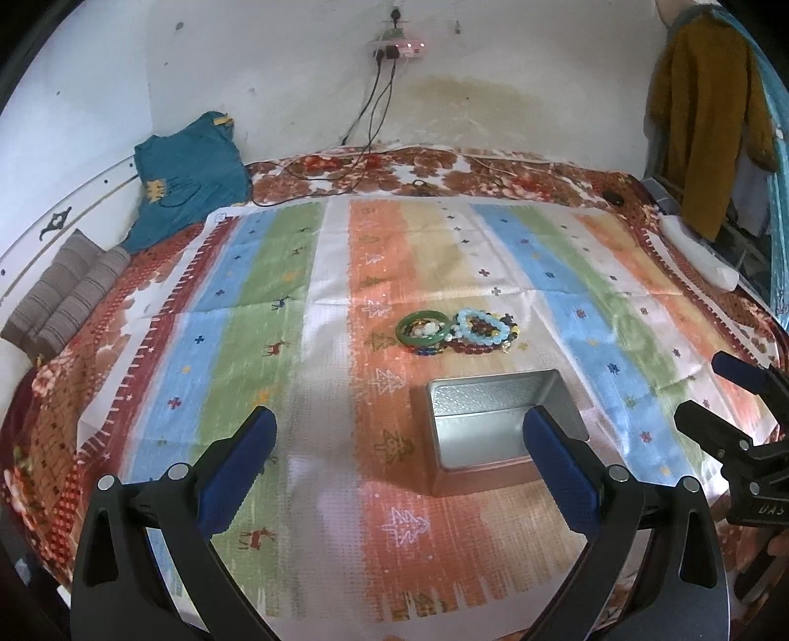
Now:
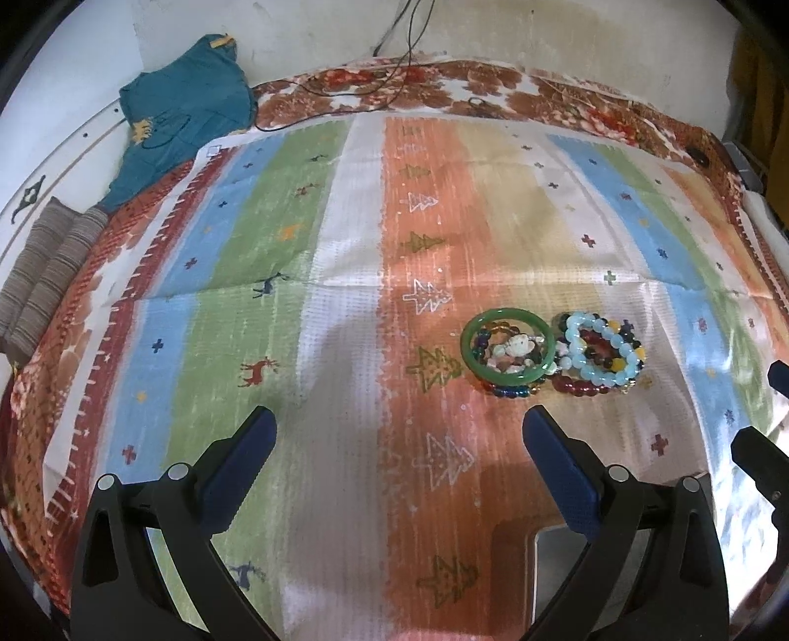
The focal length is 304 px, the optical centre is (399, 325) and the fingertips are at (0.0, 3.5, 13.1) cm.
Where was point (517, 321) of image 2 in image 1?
[429, 318]
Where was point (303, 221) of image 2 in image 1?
[298, 269]
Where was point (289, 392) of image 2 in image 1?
[296, 357]
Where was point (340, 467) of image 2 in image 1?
[327, 387]
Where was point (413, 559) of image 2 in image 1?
[371, 432]
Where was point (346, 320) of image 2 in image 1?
[329, 320]
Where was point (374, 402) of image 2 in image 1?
[346, 356]
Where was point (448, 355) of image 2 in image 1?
[388, 335]
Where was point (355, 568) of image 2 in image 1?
[335, 442]
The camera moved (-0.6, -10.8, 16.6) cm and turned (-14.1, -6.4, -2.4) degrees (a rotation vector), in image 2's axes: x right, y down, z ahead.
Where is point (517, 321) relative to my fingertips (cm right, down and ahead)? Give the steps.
In image 1: (429, 318)
Lens distortion: small
Without the rotation = (429, 318) rotated by (14.1, 6.4, 2.4) degrees = (468, 242)
Parallax in y = 242 - 321 = -79 px
Pixels from centre = 242 - 325 = -83 px
Depth = (focal length · move down - pixels from centre · move ahead) / parallax = (304 · (-10.8) - (-83) · 16.6) / (-79) = (-3283.2 - (-1377.8)) / (-79) = -1905.4 / (-79) = 24.1 cm
Right of the camera ≈ 9.8 cm
Down from the camera ≈ -0.3 cm
From the fingertips = (right, down, depth) - fingertips = (9.8, -0.3, 24.1) - (0.0, 3.5, 13.1) = (9.8, -3.8, 11.0) cm
If I closed now, would that point be between the fingertips? no
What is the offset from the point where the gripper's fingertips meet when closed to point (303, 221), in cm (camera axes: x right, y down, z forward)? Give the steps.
In image 1: (298, 269)
Lens distortion: too large to triangulate
Depth ≈ 31.1 cm
Right of the camera ≈ -10.8 cm
Down from the camera ≈ -11.6 cm
From the fingertips = (right, down, depth) - fingertips = (-10.8, -11.6, 31.1) - (0.0, 3.5, 13.1) = (-10.8, -15.1, 18.0) cm
If I closed now, would that point be between the fingertips? no
